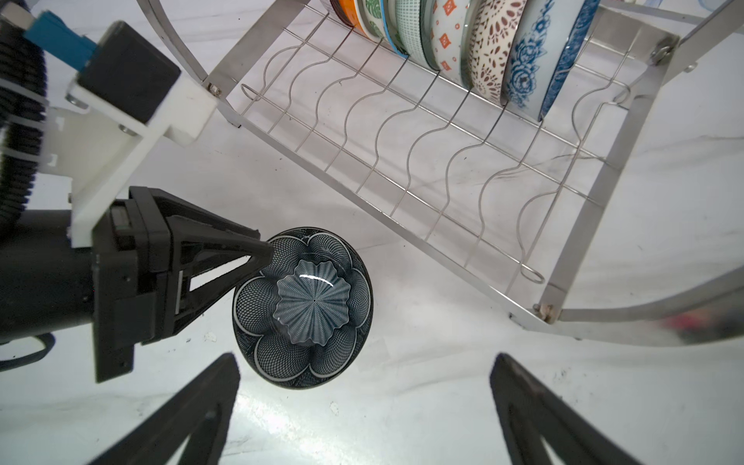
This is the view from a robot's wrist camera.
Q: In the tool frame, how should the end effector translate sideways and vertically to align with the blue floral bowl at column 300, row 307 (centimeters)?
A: left by 4.9 cm, down by 7.0 cm
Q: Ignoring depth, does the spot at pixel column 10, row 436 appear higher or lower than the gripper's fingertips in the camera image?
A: lower
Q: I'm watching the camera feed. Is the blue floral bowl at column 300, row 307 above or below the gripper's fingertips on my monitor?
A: above
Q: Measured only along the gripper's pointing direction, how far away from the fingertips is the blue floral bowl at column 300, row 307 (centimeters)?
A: around 10.1 cm
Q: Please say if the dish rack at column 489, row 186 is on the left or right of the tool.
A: right
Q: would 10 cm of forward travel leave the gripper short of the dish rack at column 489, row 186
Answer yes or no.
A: yes
